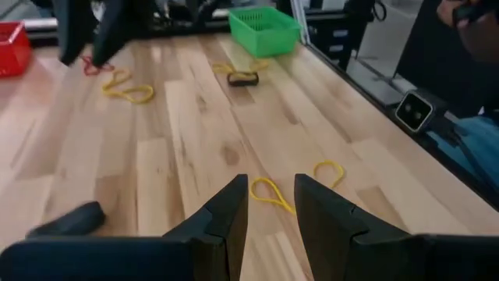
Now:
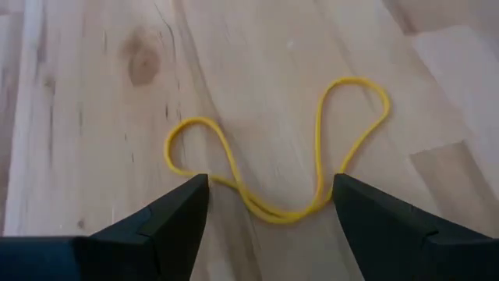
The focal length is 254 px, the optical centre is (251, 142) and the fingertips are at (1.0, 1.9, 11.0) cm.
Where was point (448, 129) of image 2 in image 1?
[371, 181]
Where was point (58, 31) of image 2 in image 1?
[189, 143]
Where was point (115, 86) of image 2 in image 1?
[220, 166]
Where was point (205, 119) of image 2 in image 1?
[265, 178]
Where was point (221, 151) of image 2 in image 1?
[273, 190]
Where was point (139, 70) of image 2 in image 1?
[230, 159]
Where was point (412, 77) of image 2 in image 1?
[352, 160]
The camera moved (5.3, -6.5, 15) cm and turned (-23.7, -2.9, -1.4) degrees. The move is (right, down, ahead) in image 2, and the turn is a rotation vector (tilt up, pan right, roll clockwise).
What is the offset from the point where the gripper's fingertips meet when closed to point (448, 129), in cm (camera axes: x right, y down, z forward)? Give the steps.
In image 1: (371, 181)
Lens distortion: small
Without the rotation = (371, 181) rotated by (23.7, 2.9, 1.4) degrees = (390, 77)
Disparity in x = 390 - 448 = -58 px
Pixels from centre = 390 - 251 = 139 px
Depth = (focal length × move right - pixels from centre × move ahead) / disparity = (254 × 5.3 - 139 × 15) / (-58) = (1346.2 - 2085) / (-58) = -738.8 / (-58) = 12.7 cm
Right of the camera ≈ 10.1 cm
Down from the camera ≈ -0.7 cm
Offset = (right, down, depth) - fingertips = (10.1, -0.7, 12.7) - (1.0, 1.9, 11.0) = (9.1, -2.6, 1.7) cm
Would the fingertips close on that exact spot? no
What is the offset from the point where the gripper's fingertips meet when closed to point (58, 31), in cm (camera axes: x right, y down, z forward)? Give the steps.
In image 1: (189, 143)
Lens distortion: small
Without the rotation = (189, 143) rotated by (23.7, 2.9, 1.4) degrees = (199, 31)
Disparity in x = 199 - 58 = 141 px
Pixels from centre = 199 - 251 = -52 px
Depth = (focal length × move right - pixels from centre × move ahead) / disparity = (254 × 5.3 - (-52) × 15) / 141 = (1346.2 - (-780)) / 141 = 2126.2 / 141 = 15.1 cm
Right of the camera ≈ -11.6 cm
Down from the camera ≈ -6.7 cm
Offset = (right, down, depth) - fingertips = (-11.6, -6.7, 15.1) - (1.0, 1.9, 11.0) = (-12.6, -8.6, 4.1) cm
Would the fingertips close on that exact spot? no
